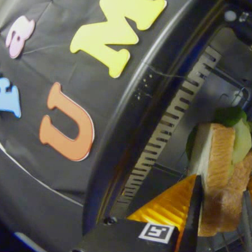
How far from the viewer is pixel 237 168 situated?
0.098 m

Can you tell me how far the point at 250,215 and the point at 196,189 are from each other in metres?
0.042

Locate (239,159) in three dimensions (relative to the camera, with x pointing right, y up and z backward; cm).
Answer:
(7.1, -2.8, -9.9)

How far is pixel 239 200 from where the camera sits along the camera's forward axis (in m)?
0.090

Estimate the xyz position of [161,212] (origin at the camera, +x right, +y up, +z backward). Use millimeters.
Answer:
(13, -54, -89)

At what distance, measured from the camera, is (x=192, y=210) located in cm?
8.5

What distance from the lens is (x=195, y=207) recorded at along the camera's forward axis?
0.088m

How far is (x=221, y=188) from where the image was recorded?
0.096 meters

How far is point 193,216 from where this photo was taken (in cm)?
7.9

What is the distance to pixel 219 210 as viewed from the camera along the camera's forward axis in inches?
3.72

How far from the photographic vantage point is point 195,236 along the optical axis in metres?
0.065

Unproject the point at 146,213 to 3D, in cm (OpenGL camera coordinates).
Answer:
(0.4, -5.4, -8.9)

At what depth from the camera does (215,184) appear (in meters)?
0.098
